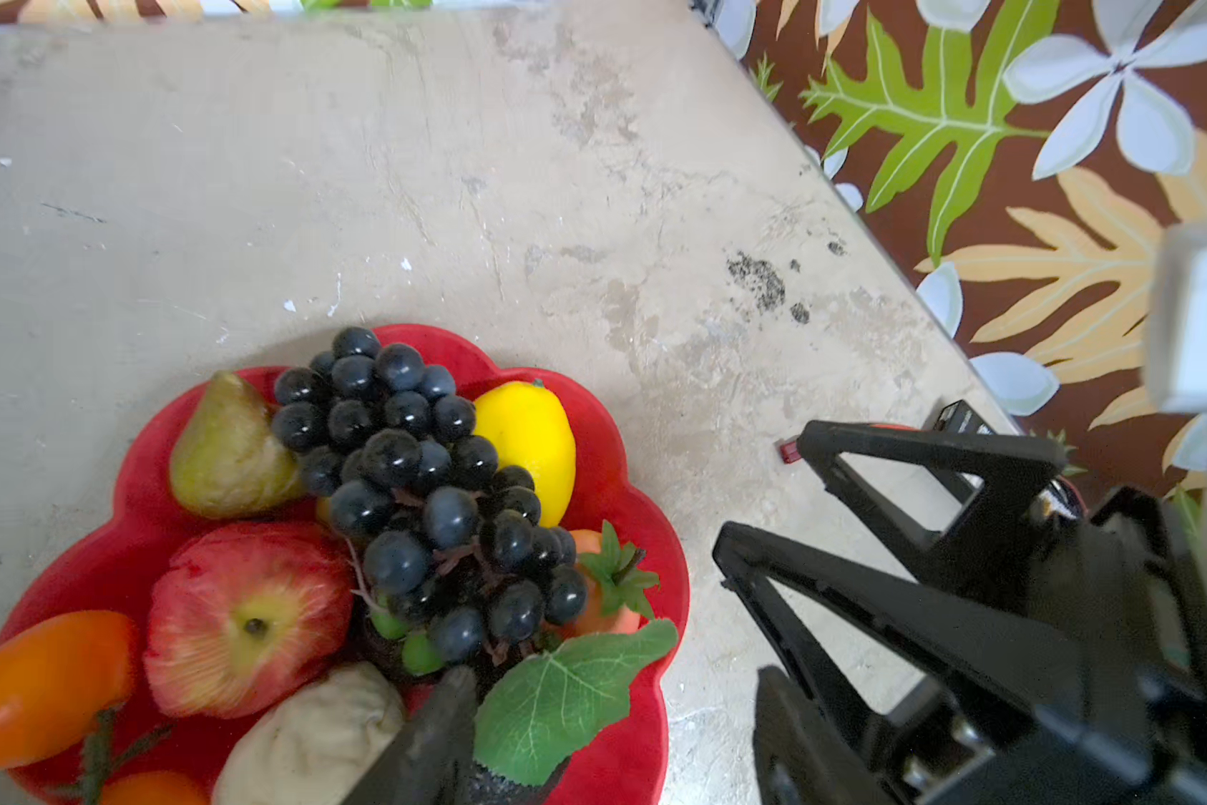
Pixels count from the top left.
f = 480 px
Query: How broad is the pear @ (234,472)? No need to be exact.
Result: 0.04 m
Query: Which is nearest the camera out of the avocado @ (501,803) and the big lemon @ (520,416)?
Result: the avocado
Query: Nearer to camera: the green leaf @ (558,695), or the pear @ (234,472)?
Result: the green leaf
